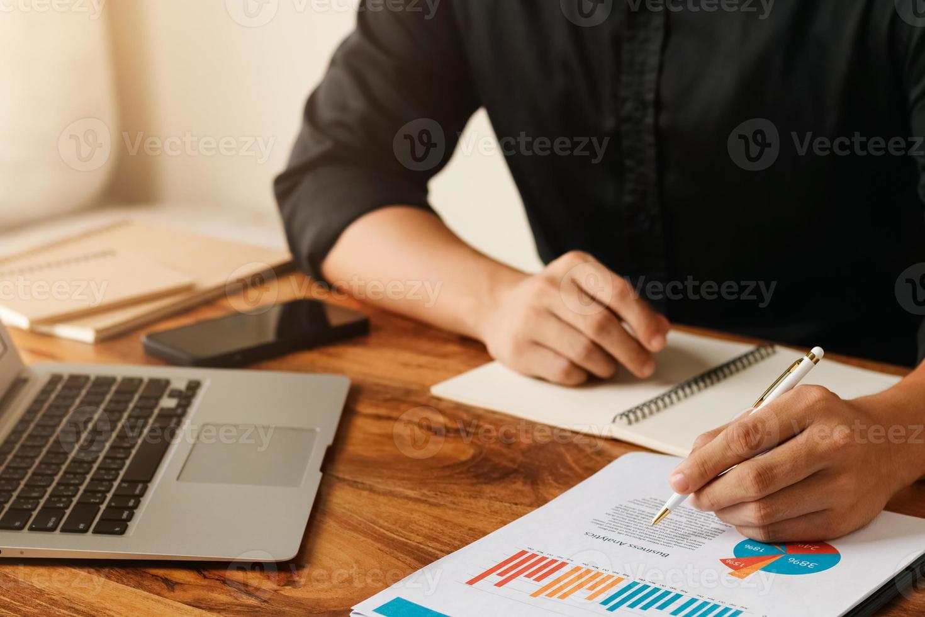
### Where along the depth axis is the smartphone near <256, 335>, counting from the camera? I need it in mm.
~962 mm

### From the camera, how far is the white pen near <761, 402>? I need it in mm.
~745 mm

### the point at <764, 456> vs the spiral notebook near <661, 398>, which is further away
the spiral notebook near <661, 398>

